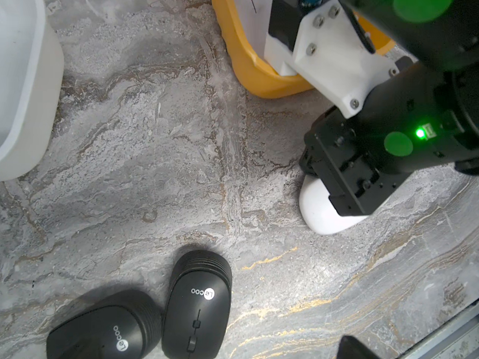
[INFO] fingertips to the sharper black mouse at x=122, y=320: 144 mm.
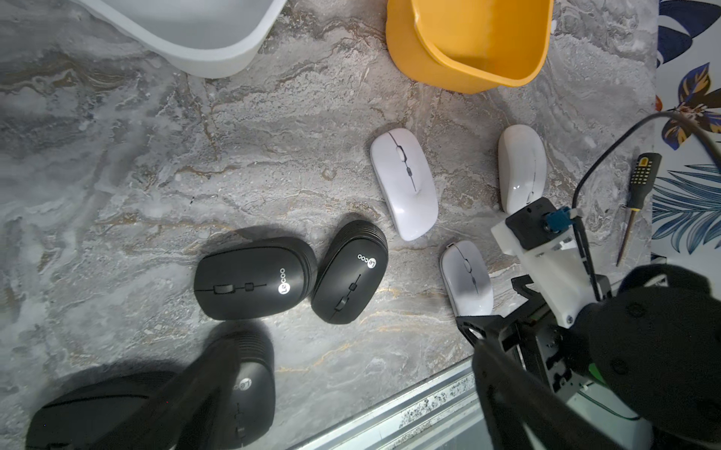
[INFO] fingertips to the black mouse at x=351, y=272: 135 mm.
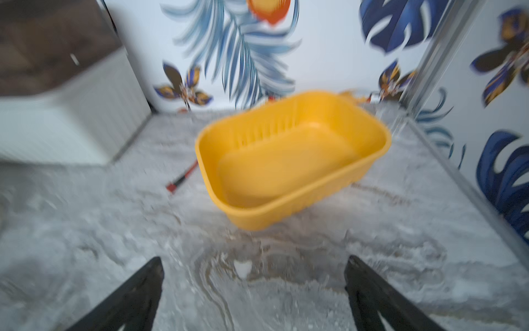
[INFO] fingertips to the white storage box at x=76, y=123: 351 mm.
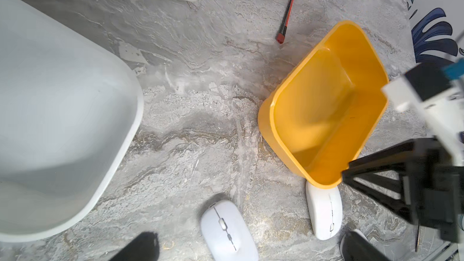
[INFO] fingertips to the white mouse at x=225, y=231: 187 mm.
